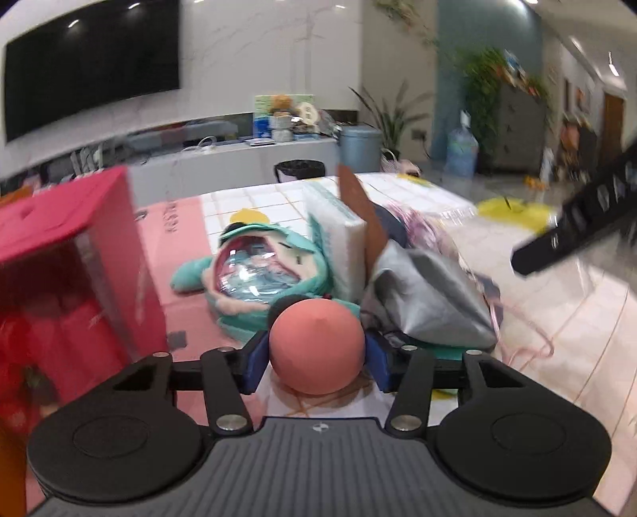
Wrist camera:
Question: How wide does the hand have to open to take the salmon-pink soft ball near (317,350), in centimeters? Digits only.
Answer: 4.2

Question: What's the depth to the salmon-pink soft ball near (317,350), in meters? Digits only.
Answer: 0.120

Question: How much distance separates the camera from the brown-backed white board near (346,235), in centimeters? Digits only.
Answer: 17.5

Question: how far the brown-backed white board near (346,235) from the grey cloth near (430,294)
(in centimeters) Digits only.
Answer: 6.2

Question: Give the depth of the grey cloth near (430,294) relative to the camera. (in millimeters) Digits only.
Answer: 136

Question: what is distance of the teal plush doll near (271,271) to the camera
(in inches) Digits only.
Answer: 8.4

